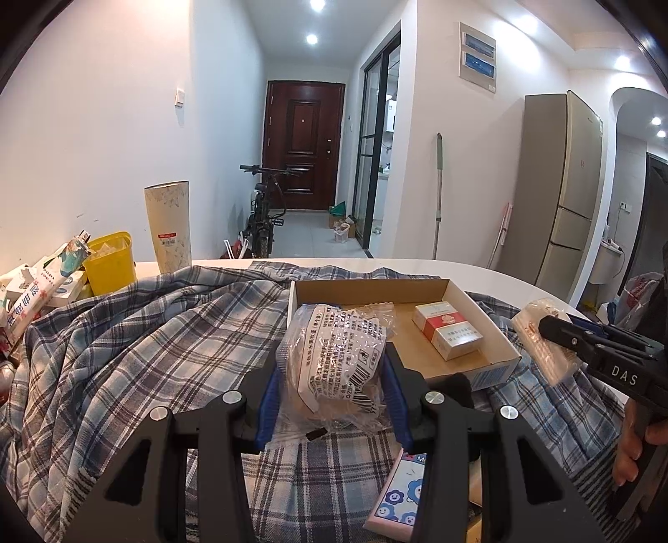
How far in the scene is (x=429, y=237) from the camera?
5.287ft

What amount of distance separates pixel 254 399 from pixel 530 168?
2.090 metres

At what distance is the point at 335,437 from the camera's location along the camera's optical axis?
0.188m

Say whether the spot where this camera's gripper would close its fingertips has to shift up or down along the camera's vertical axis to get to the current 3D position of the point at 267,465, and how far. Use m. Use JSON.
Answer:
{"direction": "down", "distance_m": 0.106}

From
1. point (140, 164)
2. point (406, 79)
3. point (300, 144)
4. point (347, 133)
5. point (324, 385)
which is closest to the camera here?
point (324, 385)

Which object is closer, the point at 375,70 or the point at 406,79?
the point at 406,79

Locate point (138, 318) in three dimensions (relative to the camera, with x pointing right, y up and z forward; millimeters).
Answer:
(-229, -42, 235)

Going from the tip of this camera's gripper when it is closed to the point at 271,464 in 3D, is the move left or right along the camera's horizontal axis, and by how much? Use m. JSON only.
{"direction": "left", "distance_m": 0.047}

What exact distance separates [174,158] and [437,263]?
4.135ft

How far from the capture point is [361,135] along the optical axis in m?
2.746

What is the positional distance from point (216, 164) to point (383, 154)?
160.3 centimetres

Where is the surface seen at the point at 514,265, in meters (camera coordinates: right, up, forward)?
(1.367, 0.130, 1.585)

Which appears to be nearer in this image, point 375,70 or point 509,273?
point 509,273

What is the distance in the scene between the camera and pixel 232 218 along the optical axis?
232.1 centimetres

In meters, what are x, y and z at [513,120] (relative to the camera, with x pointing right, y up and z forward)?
(1.323, 1.193, 1.253)

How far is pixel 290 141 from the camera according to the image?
3571 millimetres

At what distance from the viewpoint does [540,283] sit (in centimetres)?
134.2

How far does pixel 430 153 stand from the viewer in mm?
1363

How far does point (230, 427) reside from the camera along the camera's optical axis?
60 millimetres

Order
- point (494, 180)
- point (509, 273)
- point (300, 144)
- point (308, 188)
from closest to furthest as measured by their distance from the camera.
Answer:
point (494, 180) < point (509, 273) < point (300, 144) < point (308, 188)

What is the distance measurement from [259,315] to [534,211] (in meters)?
1.898

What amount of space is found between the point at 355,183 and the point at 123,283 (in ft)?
10.027

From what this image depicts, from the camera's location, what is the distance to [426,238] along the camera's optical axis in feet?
5.294

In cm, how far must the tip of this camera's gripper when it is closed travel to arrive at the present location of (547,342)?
17.8

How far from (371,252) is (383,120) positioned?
137.8cm

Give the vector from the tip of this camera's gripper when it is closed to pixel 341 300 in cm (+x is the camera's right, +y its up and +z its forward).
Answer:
(1.1, 0.9, 23.2)
